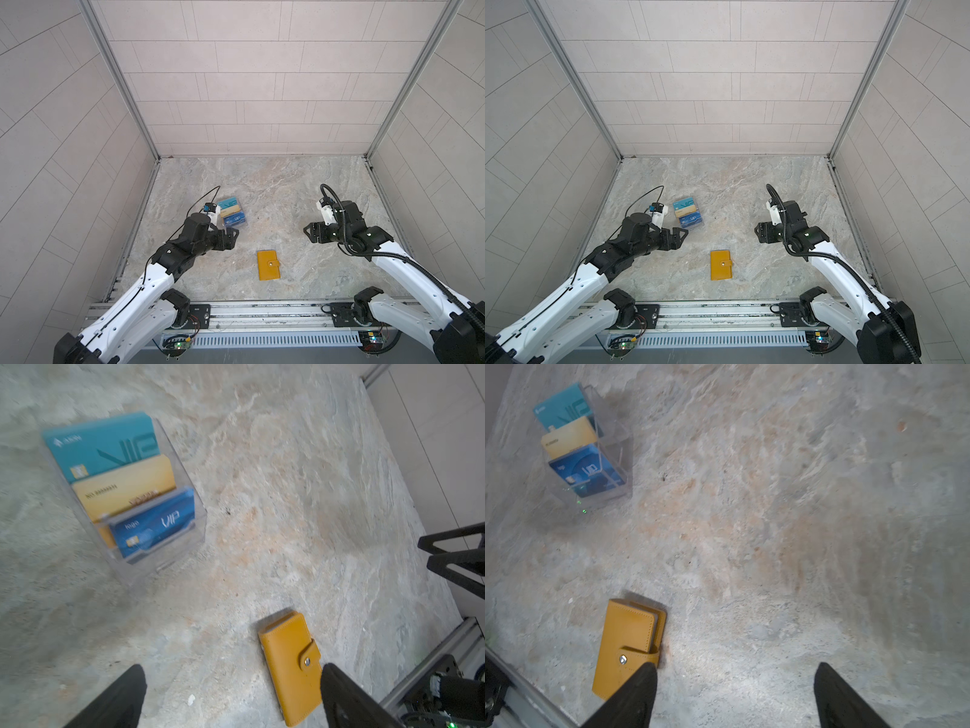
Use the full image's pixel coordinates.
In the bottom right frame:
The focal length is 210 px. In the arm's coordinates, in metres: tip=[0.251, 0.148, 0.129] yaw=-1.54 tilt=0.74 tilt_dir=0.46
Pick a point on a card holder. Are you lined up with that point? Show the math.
Card holder: pixel (623, 645)
Spot straight below the gripper: (774, 633)
Gap right in the image ≈ -0.170 m
Gap up in the image ≈ -0.016 m
Image right, in the arm's axes = (cos(yaw), sin(yaw)) = (cos(-1.54), sin(-1.54)) = (0.031, -1.000)
Image up, in the arm's axes = (-sin(yaw), cos(yaw)) = (1.000, 0.031)
Move = gap right × image right + gap up × image up = -0.170 × (0.031, -1.000) + (-0.016) × (1.000, 0.031) = (-0.021, 0.170) m
Target = tip + move = (0.251, 0.148) + (-0.021, 0.170) = (0.230, 0.318) m
Distance to move = √((-0.021)² + 0.170²) = 0.171 m
Lined up (within 0.02 m)? 0.171 ≥ 0.02, so no
